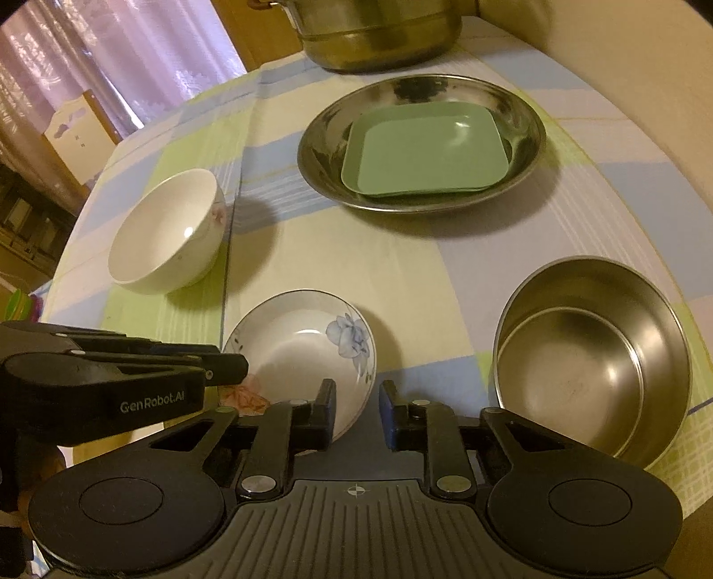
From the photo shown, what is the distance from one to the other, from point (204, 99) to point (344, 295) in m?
0.59

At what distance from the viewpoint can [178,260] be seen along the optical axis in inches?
8.56

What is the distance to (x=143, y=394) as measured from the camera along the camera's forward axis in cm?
9.4

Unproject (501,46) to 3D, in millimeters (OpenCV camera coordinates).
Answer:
(232, -411, 366)

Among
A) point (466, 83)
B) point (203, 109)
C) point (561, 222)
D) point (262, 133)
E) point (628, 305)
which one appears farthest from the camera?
point (203, 109)

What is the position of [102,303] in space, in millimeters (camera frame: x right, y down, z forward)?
(-297, -5, 310)

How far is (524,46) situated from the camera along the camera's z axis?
359 mm

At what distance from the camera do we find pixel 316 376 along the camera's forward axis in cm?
20.1

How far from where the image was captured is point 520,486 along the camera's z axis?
2.06 inches

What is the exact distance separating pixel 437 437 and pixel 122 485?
72 mm

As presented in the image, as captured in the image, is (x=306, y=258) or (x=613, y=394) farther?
(x=306, y=258)

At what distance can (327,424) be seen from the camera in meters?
0.09

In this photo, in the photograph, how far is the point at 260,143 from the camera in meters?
0.36

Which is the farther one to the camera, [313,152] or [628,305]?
[313,152]

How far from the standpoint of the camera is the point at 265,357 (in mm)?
213

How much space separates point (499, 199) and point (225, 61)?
1.54 m

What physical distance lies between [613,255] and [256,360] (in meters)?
0.26

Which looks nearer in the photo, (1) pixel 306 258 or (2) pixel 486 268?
(2) pixel 486 268

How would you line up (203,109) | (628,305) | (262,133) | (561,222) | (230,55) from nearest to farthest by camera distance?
1. (628,305)
2. (561,222)
3. (262,133)
4. (203,109)
5. (230,55)

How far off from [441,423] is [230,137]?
0.46 m

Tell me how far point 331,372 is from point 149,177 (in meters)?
0.45

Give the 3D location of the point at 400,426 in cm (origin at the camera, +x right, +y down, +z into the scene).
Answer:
(1.3, 3.4, 9.1)

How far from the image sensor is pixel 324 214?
27.1 centimetres
